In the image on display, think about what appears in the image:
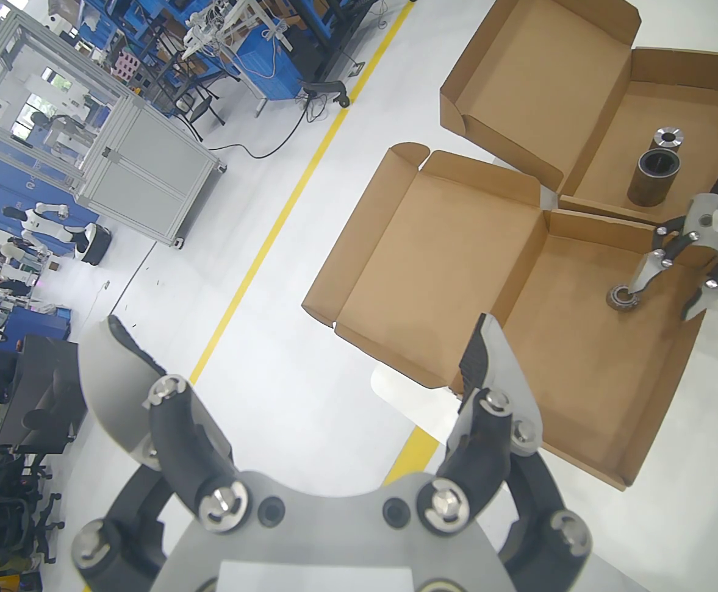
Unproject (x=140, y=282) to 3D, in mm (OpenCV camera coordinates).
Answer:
(-2222, -142, 2752)

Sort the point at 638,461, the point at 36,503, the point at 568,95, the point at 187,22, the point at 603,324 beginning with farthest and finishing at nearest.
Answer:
the point at 36,503 → the point at 187,22 → the point at 568,95 → the point at 603,324 → the point at 638,461

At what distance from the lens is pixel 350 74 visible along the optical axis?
2083mm

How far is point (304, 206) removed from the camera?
1860 mm

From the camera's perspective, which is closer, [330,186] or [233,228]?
[330,186]

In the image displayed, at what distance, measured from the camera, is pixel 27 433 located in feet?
6.267

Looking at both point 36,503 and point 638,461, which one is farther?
point 36,503

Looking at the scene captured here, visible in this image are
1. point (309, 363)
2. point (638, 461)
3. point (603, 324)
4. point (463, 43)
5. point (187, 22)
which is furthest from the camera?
point (187, 22)

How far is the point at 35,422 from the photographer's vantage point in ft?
6.378

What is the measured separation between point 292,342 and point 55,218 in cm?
445.6

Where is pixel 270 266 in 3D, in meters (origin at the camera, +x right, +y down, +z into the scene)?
(-0.568, -0.192, 1.839)

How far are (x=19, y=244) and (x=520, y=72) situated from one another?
602.0cm

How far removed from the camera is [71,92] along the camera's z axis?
6.088 ft

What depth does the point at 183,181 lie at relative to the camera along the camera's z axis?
2367 mm

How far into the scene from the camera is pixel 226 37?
6.499 feet

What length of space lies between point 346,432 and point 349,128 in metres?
1.780

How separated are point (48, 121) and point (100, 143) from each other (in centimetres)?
55.6

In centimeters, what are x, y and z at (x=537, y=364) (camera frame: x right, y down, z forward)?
(26.4, 10.1, 44.2)

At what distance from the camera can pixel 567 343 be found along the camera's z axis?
0.435 metres

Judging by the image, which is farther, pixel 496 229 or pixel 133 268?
pixel 133 268

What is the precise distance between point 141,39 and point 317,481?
4.090 metres

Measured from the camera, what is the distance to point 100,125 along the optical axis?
193.8cm

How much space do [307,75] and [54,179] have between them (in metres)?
2.013
